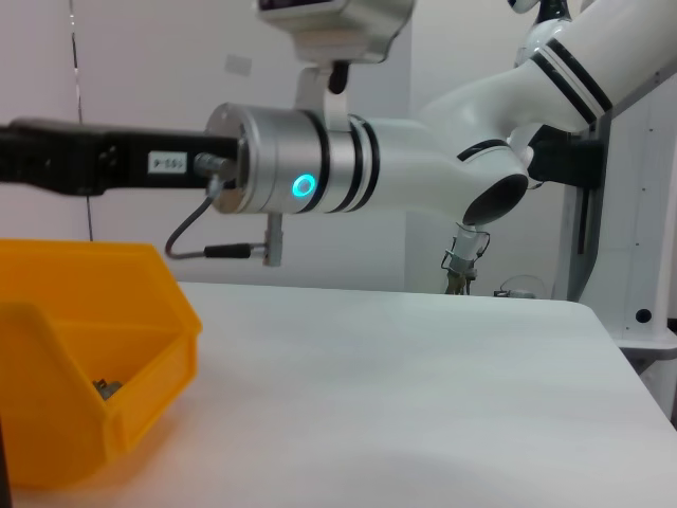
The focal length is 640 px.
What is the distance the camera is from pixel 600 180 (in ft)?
6.053

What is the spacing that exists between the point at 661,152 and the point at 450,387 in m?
1.598

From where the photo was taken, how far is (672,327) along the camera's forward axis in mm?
2872

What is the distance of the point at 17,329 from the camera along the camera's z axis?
338 millimetres

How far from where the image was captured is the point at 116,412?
0.347m

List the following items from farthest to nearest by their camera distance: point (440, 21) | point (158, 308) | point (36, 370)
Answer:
point (440, 21) → point (158, 308) → point (36, 370)

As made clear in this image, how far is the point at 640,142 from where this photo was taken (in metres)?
1.812

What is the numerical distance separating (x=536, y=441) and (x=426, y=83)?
2.254 metres

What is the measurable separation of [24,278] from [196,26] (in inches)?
16.01

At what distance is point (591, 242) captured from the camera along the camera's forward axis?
1892 mm

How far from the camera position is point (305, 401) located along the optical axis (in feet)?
1.593

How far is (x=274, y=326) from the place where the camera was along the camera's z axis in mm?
641

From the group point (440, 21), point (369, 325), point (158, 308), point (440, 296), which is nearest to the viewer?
point (158, 308)

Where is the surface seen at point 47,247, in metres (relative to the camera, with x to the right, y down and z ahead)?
(-0.204, -0.007, 0.468)

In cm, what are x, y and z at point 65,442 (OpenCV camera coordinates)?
(-14.5, 10.1, 35.4)

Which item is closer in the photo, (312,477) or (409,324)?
(312,477)

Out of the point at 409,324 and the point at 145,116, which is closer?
the point at 409,324

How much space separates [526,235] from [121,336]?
7.408ft

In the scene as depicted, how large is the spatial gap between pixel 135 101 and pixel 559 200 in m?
2.010

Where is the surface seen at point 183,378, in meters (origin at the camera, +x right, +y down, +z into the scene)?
(-0.102, 0.084, 0.448)

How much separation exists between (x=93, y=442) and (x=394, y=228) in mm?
506

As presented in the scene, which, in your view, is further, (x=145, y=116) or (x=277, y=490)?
(x=145, y=116)

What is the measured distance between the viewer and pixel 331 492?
1.228 feet
